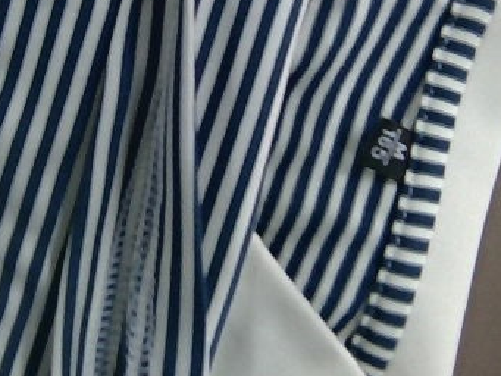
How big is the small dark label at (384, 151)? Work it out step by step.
Physical span: about 1.4 cm
Endpoints: (378, 171), (395, 122)
Span in the image = sqrt((395 - 378)^2 + (171 - 122)^2) = 52 px
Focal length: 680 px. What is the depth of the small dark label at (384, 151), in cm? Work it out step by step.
Distance = focal length * physical span / span in the image = 680 * 1.4 / 52 = 18.3 cm
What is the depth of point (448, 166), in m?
0.182
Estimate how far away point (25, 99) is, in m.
0.160
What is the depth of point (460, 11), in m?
0.180
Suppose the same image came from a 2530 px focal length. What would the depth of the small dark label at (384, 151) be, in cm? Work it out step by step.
Distance = focal length * physical span / span in the image = 2530 * 1.4 / 52 = 68.1 cm
